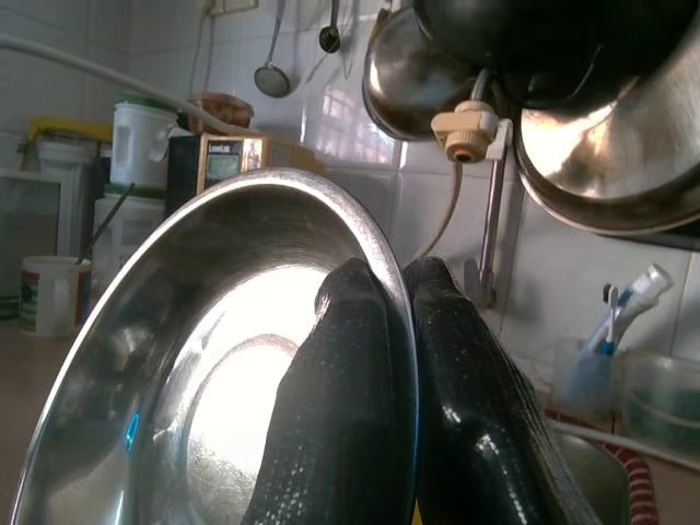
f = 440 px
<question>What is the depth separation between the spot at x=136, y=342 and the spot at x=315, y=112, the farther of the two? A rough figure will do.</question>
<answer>Roughly 24 in.</answer>
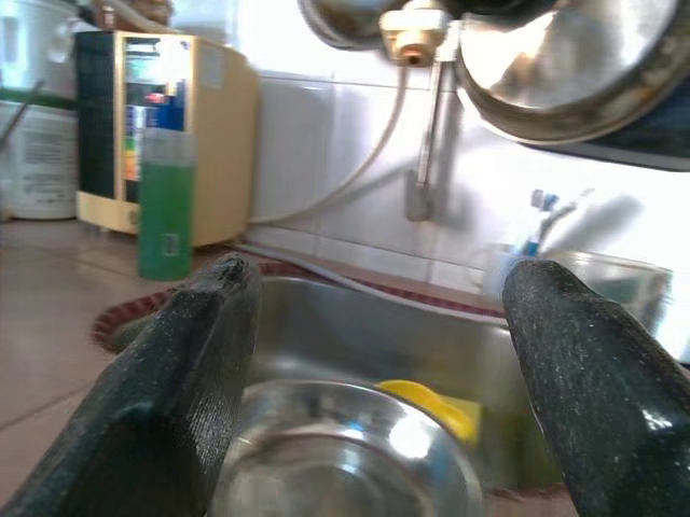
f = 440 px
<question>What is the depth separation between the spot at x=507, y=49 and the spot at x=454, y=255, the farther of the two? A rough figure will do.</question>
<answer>Roughly 5 in.</answer>
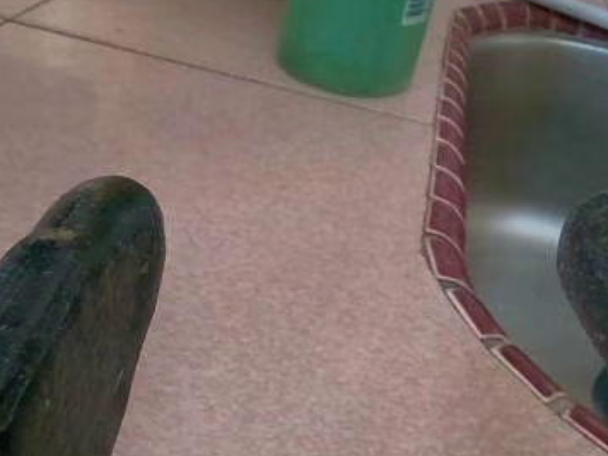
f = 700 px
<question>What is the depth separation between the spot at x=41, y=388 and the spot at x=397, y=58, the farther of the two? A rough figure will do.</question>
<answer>Roughly 8 in.</answer>
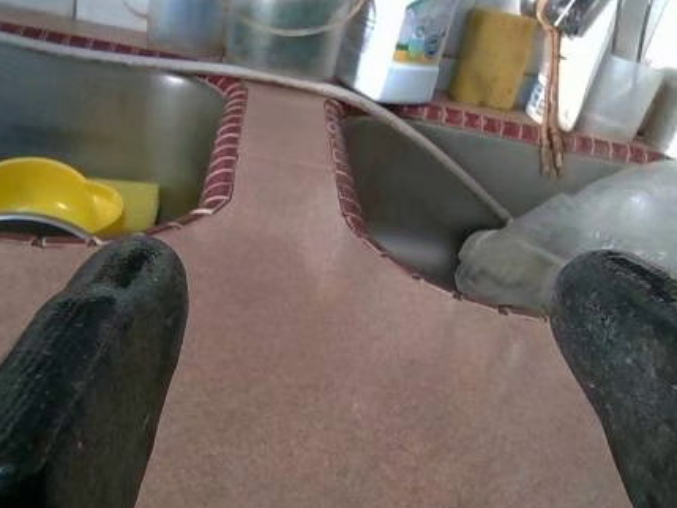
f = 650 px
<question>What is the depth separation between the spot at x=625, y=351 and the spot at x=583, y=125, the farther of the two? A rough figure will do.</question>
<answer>Roughly 22 in.</answer>
